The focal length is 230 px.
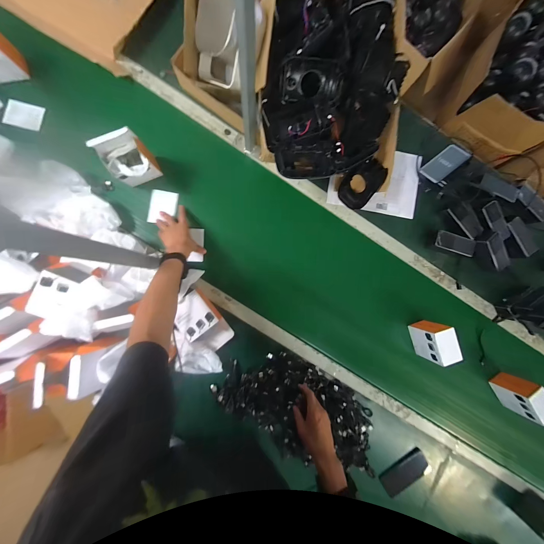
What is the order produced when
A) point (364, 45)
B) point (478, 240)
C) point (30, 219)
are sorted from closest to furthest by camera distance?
point (30, 219), point (364, 45), point (478, 240)

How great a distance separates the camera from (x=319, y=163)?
0.595m

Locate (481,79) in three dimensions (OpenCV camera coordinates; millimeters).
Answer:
(1034, -949, 1131)

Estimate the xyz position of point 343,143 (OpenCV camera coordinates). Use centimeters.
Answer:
(19.2, -34.4, 61.3)

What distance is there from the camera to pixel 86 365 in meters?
0.499

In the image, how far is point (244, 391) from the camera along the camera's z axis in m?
0.661

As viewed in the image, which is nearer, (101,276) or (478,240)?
(101,276)

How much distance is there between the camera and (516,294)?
2.357ft

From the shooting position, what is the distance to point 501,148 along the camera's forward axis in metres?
1.237

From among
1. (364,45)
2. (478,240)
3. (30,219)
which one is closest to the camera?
(30,219)

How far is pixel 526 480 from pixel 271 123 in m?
1.401

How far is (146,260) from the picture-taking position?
0.588 meters

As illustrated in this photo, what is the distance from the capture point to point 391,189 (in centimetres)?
75.3

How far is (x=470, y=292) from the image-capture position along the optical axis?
762 mm

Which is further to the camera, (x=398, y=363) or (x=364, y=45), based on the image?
(x=398, y=363)

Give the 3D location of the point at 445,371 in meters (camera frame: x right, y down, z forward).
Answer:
(0.570, 0.326, 0.752)

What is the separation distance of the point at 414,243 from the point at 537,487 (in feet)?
3.049

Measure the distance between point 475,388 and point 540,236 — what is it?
1.784 feet

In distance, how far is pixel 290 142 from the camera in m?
0.577

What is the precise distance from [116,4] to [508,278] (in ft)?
4.955

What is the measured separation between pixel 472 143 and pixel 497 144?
110mm

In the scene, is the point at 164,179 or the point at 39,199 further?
the point at 164,179

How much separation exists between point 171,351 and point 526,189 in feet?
3.869
